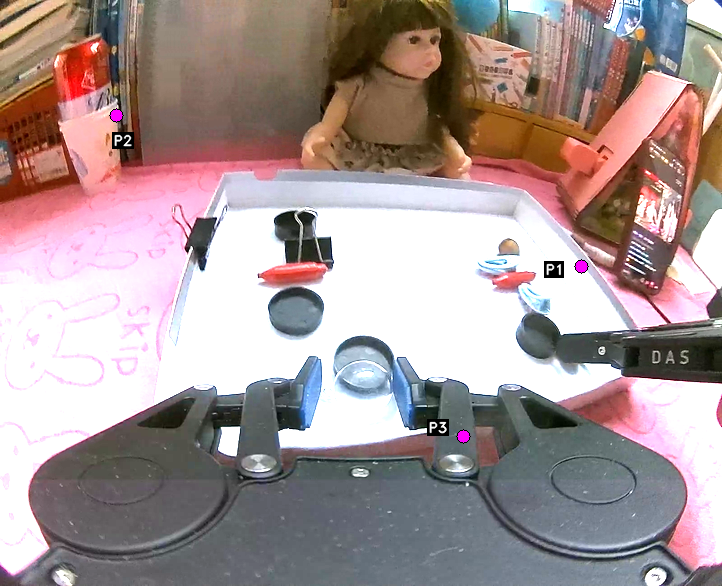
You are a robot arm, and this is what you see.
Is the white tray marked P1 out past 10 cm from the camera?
yes
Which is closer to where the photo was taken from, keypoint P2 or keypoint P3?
keypoint P3
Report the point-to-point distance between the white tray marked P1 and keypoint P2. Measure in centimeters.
~49.7 cm
